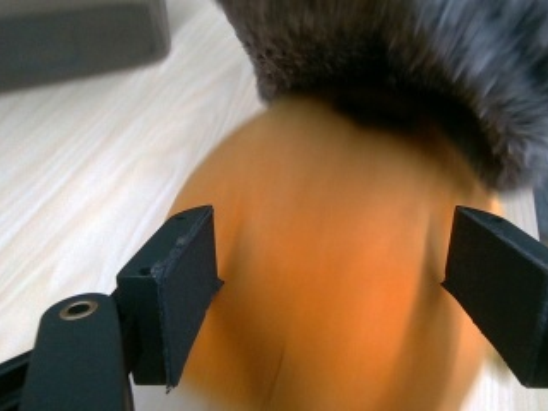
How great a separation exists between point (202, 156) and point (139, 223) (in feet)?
0.20

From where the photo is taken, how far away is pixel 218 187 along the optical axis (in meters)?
0.12

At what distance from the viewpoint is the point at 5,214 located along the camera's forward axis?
0.23 m

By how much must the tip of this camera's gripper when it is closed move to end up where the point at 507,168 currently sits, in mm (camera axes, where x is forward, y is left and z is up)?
(6, -61, 20)

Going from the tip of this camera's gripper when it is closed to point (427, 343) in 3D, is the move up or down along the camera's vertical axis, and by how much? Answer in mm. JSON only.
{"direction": "down", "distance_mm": 30}

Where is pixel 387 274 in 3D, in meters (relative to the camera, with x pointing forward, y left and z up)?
(0.098, -0.031, -0.019)

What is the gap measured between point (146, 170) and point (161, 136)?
32mm

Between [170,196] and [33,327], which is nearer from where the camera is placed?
[33,327]

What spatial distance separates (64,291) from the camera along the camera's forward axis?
19.6 cm

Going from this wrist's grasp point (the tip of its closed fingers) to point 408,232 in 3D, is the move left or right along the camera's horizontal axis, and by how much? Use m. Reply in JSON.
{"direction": "right", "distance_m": 0.021}

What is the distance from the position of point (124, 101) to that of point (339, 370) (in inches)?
10.39

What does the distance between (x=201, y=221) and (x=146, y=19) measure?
26.2 centimetres

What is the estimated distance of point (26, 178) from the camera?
0.793ft

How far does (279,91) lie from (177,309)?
9.7 cm

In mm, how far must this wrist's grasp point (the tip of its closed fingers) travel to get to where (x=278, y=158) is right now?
28

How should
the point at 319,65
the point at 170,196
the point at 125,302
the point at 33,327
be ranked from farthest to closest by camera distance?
the point at 170,196 > the point at 33,327 > the point at 319,65 > the point at 125,302

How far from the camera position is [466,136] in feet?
0.40

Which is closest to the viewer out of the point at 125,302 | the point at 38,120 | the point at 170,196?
the point at 125,302

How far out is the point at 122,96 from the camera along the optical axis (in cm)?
29.3

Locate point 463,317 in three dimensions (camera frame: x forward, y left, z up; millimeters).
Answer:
(91, -48, -29)

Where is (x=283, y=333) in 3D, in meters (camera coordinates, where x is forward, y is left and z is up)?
(0.096, -0.003, -0.033)

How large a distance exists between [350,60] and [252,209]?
61 mm

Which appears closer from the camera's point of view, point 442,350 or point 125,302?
point 125,302

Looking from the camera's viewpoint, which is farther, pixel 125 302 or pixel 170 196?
pixel 170 196

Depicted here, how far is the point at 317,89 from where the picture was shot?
0.441 feet

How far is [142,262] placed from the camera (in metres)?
0.07

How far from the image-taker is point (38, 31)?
0.877 feet
